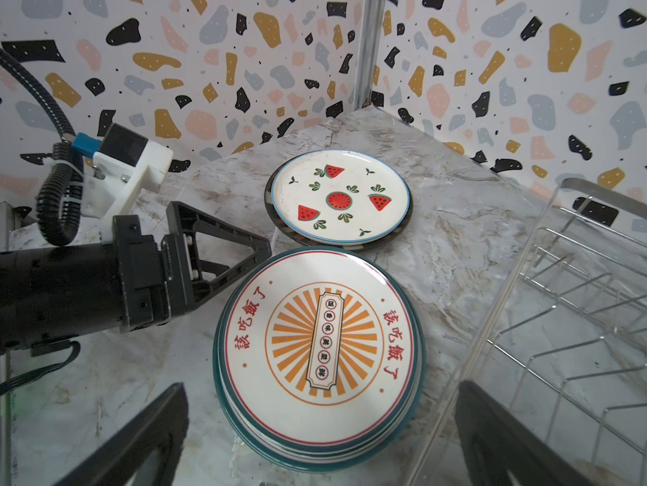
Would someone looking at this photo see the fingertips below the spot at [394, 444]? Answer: No.
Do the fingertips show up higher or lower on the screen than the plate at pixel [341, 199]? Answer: Lower.
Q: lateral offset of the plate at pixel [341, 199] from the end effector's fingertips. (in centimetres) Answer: Right: 3 cm.
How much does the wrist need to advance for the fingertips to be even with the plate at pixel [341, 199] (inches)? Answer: 13 in.
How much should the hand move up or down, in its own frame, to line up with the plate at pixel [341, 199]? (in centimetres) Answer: Down: 5 cm.
